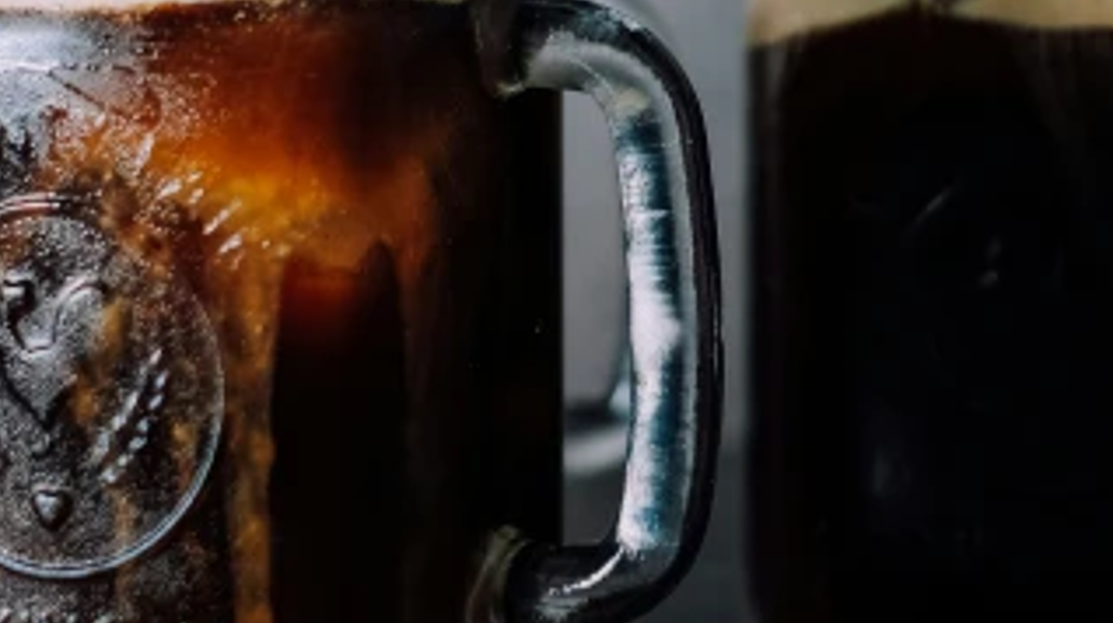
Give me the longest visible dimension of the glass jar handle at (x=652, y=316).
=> It's about 0.076 m long.
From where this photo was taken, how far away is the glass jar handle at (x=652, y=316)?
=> It's roughly 0.585 m from the lens.
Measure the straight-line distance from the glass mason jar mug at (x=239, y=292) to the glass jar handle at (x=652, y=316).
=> Around 0.057 m.
